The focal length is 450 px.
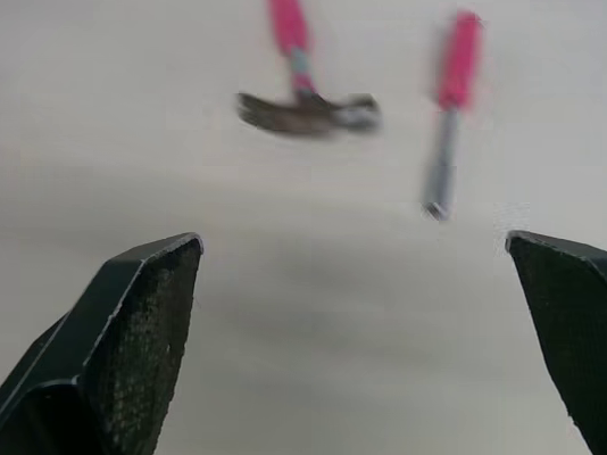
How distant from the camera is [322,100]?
0.809 feet

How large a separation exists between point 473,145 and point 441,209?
0.177 ft

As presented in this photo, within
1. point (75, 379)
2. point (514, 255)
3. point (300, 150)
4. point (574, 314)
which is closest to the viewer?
point (75, 379)

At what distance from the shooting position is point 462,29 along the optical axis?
0.284 m

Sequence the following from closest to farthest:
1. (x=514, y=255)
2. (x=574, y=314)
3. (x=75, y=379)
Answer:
(x=75, y=379) < (x=574, y=314) < (x=514, y=255)

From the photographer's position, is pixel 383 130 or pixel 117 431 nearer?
pixel 117 431

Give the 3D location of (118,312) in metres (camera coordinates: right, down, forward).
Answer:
(-0.026, 0.012, 0.063)

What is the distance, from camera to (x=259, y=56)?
0.276 meters

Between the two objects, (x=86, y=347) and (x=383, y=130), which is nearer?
(x=86, y=347)

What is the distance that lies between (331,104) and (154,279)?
0.193 meters

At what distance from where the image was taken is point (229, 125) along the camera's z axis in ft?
0.772

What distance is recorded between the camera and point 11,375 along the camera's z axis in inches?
2.27

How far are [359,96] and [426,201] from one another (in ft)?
0.270

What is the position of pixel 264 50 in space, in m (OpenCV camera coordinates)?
(-0.025, -0.111, 0.279)

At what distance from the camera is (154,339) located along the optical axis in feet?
0.243

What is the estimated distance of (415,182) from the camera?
21.8 cm

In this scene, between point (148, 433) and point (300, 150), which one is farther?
point (300, 150)

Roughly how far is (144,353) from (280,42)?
256 mm

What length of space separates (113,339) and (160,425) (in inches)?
0.94

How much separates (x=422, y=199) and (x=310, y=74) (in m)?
0.109

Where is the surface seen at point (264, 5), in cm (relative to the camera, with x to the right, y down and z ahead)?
(-2.8, -15.8, 31.5)

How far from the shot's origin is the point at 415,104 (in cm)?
25.5

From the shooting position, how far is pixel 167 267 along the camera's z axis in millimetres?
80
